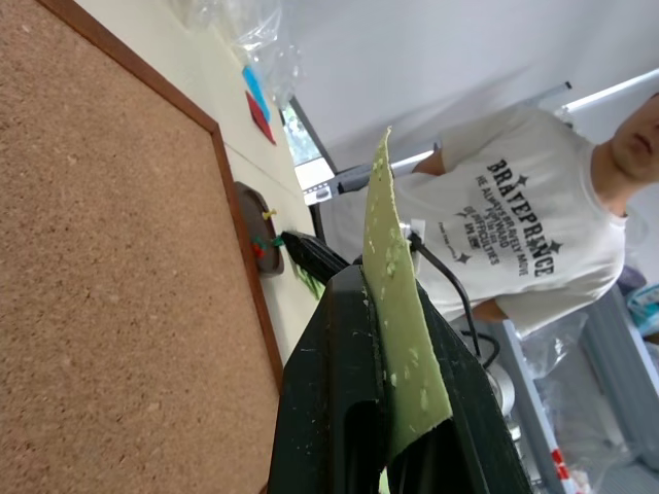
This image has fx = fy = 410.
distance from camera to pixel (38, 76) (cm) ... 17.4
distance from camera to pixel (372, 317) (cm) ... 7.1
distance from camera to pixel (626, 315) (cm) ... 118.9
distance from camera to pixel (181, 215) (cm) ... 25.3
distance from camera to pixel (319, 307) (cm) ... 7.7
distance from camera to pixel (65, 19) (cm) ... 20.0
